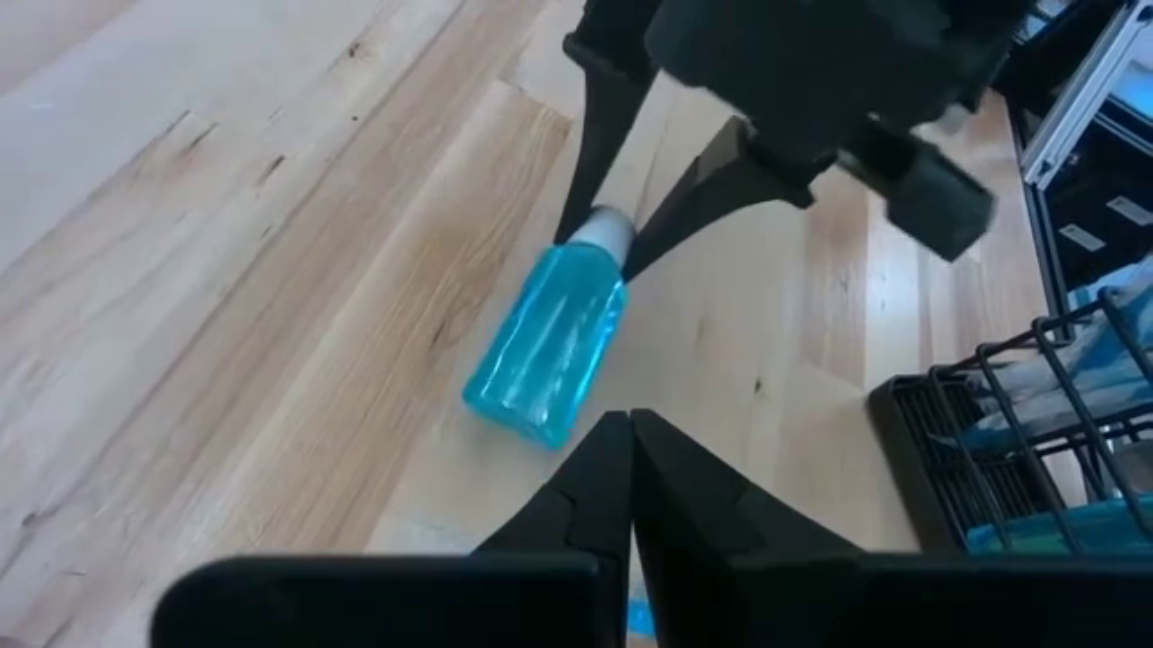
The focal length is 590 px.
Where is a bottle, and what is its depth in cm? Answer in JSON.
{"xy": [526, 387], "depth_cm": 18.2}
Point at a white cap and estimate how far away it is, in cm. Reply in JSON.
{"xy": [606, 231], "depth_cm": 21.3}
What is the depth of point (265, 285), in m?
0.198
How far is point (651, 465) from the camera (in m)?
0.083
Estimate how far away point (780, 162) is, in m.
0.179
